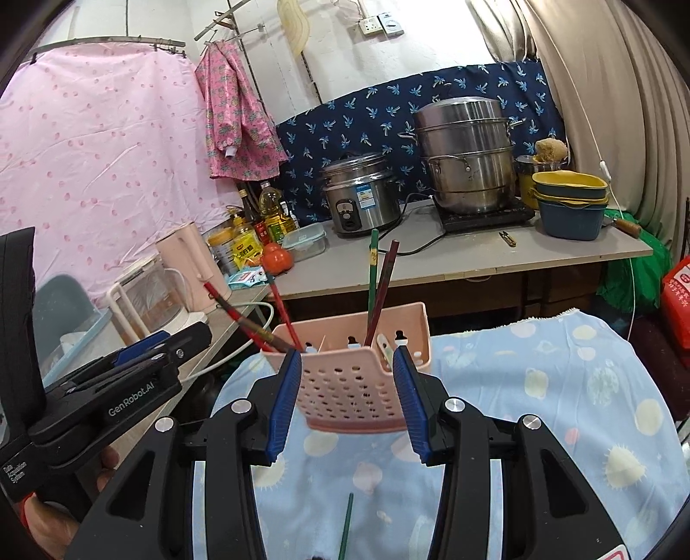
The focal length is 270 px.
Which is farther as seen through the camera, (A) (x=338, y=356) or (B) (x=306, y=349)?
(B) (x=306, y=349)

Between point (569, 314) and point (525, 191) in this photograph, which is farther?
point (525, 191)

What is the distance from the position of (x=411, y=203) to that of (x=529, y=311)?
0.681 m

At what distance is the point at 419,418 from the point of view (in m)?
0.073

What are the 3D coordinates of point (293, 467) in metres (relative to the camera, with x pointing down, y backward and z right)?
(0.232, -0.288, -0.070)

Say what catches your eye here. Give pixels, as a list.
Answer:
- single loose green chopstick [346,524]

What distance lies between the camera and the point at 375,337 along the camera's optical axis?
1.000ft

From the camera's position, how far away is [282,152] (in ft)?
3.383

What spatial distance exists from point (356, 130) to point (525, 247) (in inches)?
30.67

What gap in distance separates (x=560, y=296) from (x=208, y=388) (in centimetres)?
101.0

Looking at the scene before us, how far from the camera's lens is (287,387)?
92 mm

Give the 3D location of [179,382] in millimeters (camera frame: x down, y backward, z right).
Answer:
(44, -102, -79)

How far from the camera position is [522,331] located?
37.0cm

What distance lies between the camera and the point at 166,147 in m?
0.756

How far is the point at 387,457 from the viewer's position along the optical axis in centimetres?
26.9

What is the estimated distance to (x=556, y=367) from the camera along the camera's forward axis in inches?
9.92

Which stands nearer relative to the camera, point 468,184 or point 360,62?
point 468,184

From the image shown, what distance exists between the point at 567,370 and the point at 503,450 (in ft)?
0.981
